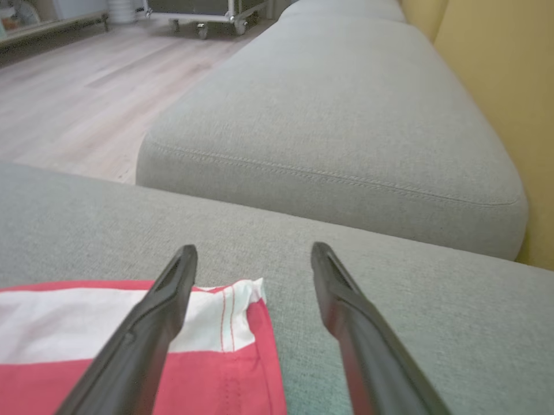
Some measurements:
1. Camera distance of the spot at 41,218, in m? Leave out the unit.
0.212
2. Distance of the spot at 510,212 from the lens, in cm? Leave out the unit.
37.6
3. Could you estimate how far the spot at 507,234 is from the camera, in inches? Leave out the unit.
15.0
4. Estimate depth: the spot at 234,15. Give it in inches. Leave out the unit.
84.0
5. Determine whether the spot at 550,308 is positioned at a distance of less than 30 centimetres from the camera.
yes
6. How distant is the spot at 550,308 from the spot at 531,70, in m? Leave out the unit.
0.472
